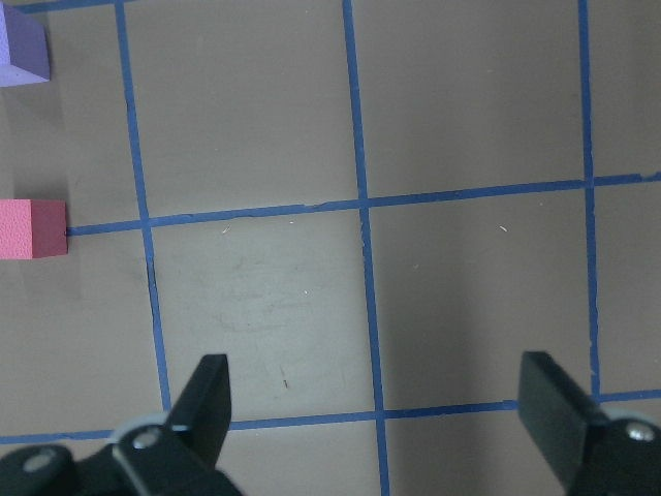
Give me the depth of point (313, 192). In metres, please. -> About 0.519 m
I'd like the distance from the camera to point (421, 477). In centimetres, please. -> About 54.7 cm
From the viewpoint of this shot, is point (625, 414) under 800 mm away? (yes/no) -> Yes
